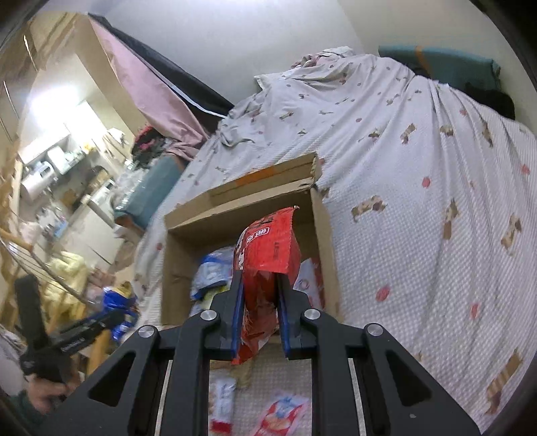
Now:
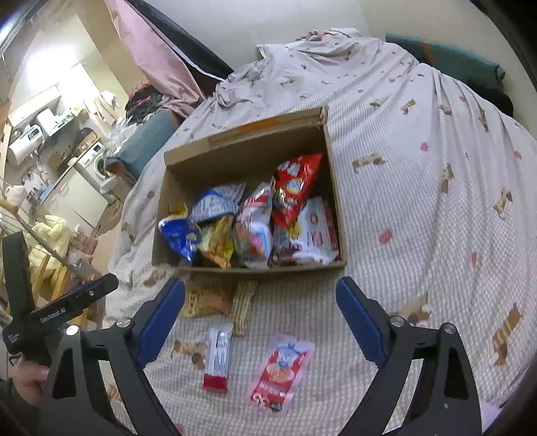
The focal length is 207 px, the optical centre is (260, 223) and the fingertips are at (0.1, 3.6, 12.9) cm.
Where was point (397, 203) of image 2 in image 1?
[396, 255]
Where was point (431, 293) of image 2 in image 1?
[425, 352]
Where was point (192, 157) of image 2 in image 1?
[191, 222]
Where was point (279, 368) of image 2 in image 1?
[276, 418]
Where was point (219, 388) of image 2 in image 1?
[224, 431]
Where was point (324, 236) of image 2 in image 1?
[314, 300]
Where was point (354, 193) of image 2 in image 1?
[353, 246]
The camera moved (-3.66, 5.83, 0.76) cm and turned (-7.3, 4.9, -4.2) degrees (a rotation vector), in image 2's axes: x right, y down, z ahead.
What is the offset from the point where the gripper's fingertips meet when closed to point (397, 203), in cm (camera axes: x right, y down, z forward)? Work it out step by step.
Same point in image 1: (396, 255)
Lens distortion: too large to triangulate
Depth by eye ≈ 27.3 cm
Right of the camera ≈ 21.6 cm
Down from the camera ≈ -3.1 cm
Offset = (right, down, depth) − fingertips = (21.6, -3.1, 27.3) − (0.1, 3.6, 12.9) = (21.5, -6.7, 14.4) cm
Between the fingers? no
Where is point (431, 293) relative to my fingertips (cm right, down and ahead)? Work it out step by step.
Same point in image 1: (425, 352)
Lens distortion: noticeable, but triangulation still works here
Corrected for the turn = (425, 352) rotated by (7.3, -4.9, 4.2) degrees = (381, 321)
Parallax in x = 381 − 431 = -50 px
Pixels from centre = 381 − 260 = 121 px
Depth = (focal length × move right − pixels from centre × move ahead) ÷ parallax = (207 × (-3.66) − 121 × 0.76) ÷ (-50) = (-757.62 − 91.96) ÷ (-50) = -849.58 ÷ (-50) = 17.0 cm
Right of the camera ≈ 20.2 cm
Down from the camera ≈ 8.3 cm
Offset = (right, down, depth) − fingertips = (20.2, 8.3, 17.0) − (0.1, 3.6, 12.9) = (20.1, 4.7, 4.1) cm
Between the fingers? no
